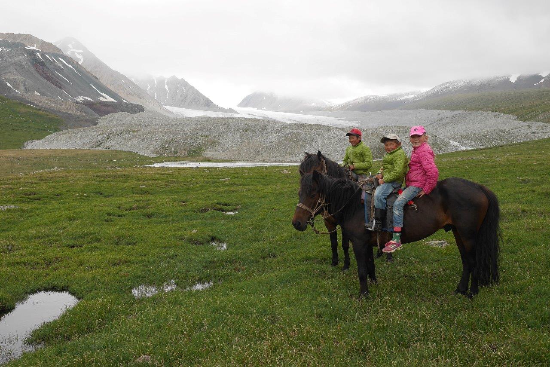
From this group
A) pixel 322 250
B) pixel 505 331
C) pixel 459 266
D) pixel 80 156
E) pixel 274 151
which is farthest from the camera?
pixel 274 151

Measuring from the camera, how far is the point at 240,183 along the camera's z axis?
32250 mm

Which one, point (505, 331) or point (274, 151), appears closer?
point (505, 331)

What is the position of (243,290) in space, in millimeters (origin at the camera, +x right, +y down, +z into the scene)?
(-902, 3105, 8484)

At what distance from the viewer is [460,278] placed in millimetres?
8008

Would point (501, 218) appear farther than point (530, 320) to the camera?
Yes

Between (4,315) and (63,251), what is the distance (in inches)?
198

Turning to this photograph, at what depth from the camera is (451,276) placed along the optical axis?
845cm

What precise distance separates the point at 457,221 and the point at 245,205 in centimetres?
1655

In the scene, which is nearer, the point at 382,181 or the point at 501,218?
the point at 382,181

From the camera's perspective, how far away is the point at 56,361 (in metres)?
5.60

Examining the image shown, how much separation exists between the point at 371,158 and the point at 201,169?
3979 cm

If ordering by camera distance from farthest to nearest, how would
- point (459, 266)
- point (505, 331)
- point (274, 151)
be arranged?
point (274, 151)
point (459, 266)
point (505, 331)

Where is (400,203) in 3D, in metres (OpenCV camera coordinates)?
(3.21, 0.52, 7.48)

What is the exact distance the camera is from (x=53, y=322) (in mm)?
7465

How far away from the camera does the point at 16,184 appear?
28.8 meters

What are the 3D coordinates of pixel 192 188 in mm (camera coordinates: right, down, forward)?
(-8444, 463, 30062)

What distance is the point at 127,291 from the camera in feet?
31.4

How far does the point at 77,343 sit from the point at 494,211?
10202 mm

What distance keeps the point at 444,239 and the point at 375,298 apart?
704 centimetres

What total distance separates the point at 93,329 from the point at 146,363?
9.62 ft

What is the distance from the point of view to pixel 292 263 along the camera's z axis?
10914 millimetres

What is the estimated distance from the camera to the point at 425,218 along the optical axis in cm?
755
